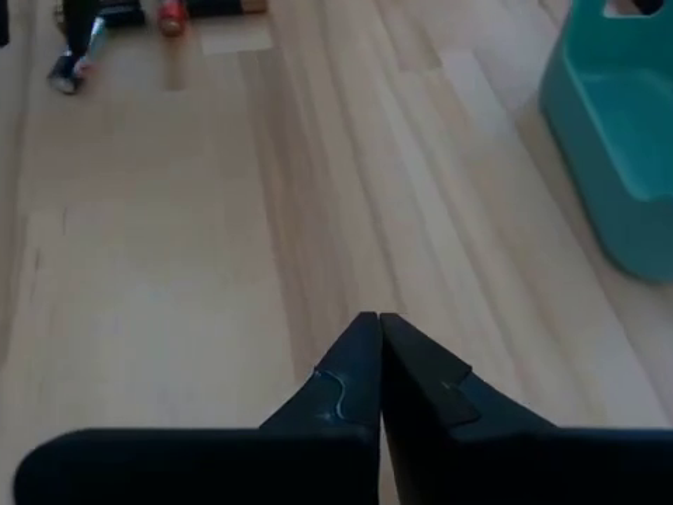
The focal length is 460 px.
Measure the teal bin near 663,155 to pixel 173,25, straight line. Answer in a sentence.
The 3D distance between the teal bin near 663,155 and pixel 173,25 comes to 11.1 inches.
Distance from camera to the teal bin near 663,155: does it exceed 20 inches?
No
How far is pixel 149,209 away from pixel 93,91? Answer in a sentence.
The actual distance between pixel 149,209 and pixel 93,91 is close to 3.4 inches.
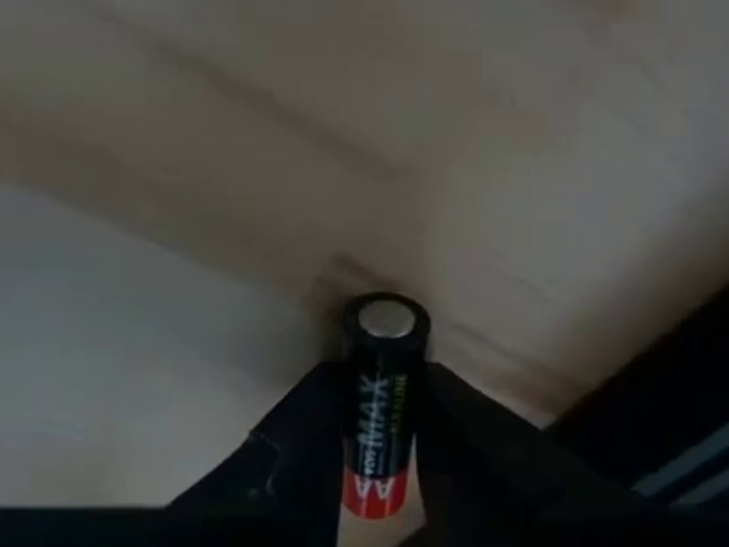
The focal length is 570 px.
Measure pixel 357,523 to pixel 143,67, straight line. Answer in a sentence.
The 3D distance between pixel 357,523 and pixel 143,67 comes to 4.2 inches.
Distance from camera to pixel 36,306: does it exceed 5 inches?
No
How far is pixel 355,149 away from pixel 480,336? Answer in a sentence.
The actual distance between pixel 355,149 and pixel 480,336 is close to 1.7 inches.
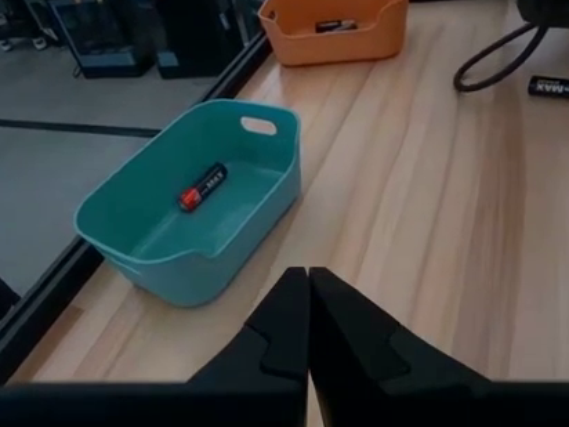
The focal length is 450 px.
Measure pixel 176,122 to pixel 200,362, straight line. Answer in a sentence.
The 3D distance between pixel 176,122 and pixel 200,362 comes to 7.0 inches.
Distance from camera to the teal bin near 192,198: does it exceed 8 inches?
Yes
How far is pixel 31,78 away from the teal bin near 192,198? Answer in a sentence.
The actual distance between pixel 31,78 and the teal bin near 192,198 is close to 127.8 inches.
